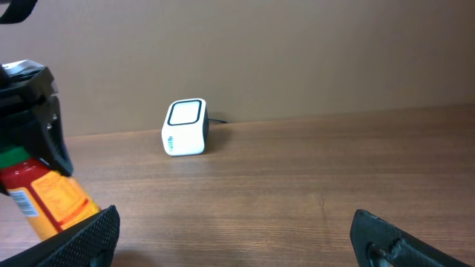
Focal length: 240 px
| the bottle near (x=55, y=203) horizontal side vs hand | left |
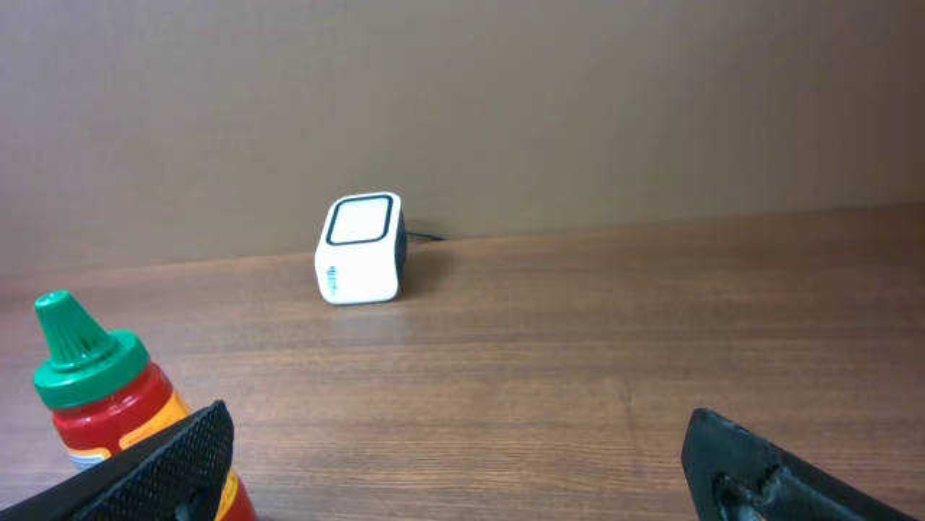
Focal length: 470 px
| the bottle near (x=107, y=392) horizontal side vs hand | left |
